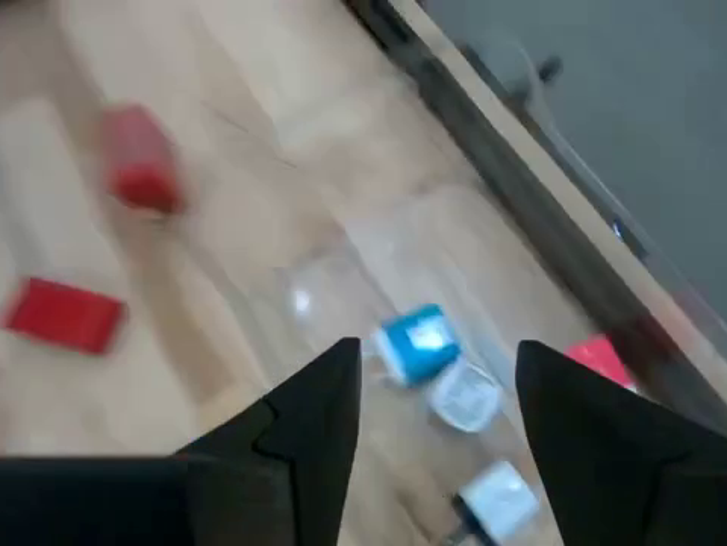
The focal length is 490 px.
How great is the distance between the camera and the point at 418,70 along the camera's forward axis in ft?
1.144

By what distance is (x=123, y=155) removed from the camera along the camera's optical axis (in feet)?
1.012

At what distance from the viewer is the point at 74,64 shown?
1.301 feet

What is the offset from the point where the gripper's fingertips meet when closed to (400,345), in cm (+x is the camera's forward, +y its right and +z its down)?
(14.6, 0.2, 1.8)

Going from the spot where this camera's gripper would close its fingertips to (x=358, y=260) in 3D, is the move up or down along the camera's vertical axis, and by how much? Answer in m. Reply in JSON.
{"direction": "up", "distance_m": 0.027}

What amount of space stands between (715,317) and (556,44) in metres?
0.257

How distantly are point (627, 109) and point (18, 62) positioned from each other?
0.483m

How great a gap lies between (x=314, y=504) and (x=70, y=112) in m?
0.406

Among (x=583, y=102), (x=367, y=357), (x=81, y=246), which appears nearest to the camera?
(x=367, y=357)

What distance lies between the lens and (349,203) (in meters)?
0.326

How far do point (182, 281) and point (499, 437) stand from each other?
0.710ft

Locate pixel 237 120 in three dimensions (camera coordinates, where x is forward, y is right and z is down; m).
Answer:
(0.360, -0.090, -0.109)

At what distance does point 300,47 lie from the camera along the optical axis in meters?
0.376

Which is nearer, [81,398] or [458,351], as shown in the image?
[458,351]

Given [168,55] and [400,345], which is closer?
[400,345]

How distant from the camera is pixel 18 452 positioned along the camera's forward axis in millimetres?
299

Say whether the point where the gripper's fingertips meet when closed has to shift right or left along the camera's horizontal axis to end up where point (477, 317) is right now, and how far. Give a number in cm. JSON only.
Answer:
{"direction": "right", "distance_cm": 5.1}

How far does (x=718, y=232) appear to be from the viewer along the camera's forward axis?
310mm

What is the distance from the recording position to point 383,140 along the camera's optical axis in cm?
34.0

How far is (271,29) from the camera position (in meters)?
0.385

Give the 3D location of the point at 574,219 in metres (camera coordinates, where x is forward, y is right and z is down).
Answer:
(0.286, 0.127, -0.032)

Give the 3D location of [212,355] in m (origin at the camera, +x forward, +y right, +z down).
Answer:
(0.304, -0.091, 0.050)

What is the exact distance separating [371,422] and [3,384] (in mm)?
229

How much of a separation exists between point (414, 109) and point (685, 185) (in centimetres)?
20.2

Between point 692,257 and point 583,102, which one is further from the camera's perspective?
point 583,102

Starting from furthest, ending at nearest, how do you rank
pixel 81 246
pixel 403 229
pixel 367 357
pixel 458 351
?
1. pixel 81 246
2. pixel 403 229
3. pixel 367 357
4. pixel 458 351

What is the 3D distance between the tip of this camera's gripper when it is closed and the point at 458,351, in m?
0.149
